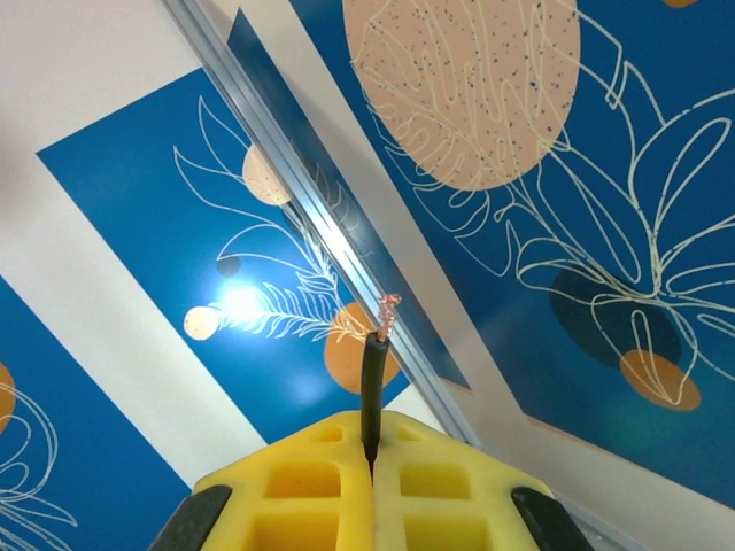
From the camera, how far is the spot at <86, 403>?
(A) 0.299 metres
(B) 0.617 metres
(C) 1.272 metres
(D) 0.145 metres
B

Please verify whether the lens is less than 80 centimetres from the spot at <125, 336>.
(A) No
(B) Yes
B

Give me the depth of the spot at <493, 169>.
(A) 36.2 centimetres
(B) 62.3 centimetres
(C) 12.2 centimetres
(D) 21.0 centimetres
A

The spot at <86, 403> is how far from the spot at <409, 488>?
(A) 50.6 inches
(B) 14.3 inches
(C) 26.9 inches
C

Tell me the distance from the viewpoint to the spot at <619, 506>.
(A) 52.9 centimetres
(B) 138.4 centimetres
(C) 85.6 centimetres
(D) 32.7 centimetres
A

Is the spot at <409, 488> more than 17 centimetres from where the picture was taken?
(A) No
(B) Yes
A

